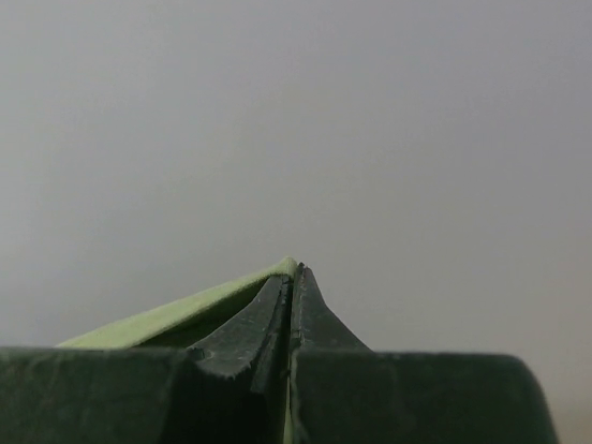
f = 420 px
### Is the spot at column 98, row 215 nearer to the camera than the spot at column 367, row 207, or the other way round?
the spot at column 367, row 207

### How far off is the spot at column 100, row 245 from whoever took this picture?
0.527 m

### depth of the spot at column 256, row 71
0.386 m

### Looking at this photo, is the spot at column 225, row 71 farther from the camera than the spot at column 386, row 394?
yep

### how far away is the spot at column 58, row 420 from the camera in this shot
0.031 m

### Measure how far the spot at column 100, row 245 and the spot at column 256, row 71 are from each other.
0.300 m

